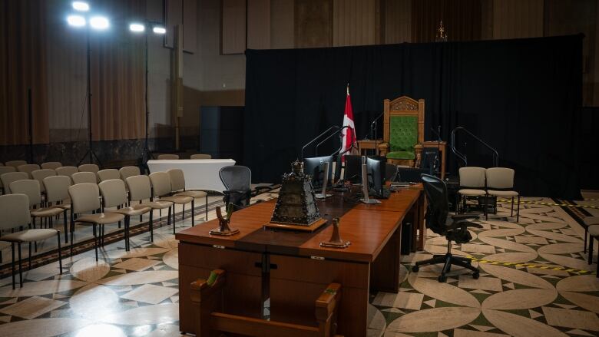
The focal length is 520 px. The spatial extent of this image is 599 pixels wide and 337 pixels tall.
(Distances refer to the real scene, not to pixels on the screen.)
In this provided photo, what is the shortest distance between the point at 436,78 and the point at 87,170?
762 centimetres

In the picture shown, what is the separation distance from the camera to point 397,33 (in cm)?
1419

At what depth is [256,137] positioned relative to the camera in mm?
13398

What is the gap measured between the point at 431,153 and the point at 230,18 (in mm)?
8467

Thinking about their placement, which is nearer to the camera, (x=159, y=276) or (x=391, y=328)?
(x=391, y=328)

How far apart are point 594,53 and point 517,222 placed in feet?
21.7

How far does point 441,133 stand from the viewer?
11734 mm

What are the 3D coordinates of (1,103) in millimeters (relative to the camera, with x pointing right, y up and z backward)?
(-5347, 1170, -9328)

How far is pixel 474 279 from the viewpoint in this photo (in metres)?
5.25

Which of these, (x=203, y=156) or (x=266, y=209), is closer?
(x=266, y=209)

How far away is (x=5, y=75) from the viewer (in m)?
9.41

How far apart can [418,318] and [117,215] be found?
3732mm

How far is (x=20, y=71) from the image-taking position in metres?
9.73

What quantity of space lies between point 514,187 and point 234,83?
8500 mm

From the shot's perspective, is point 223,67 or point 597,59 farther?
point 223,67

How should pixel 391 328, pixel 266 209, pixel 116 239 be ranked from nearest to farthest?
pixel 391 328 < pixel 266 209 < pixel 116 239

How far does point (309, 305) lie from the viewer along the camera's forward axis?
3400mm

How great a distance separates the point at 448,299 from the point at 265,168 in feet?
29.7

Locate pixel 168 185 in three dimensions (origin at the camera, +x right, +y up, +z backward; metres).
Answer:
(-1.94, -0.25, -7.70)

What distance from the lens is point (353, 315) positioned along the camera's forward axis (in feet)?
10.8

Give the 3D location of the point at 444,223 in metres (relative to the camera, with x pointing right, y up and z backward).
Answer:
(1.43, -0.55, -5.14)

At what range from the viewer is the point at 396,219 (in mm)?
4434

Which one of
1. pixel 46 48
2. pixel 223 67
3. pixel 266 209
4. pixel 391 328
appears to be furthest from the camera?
pixel 223 67
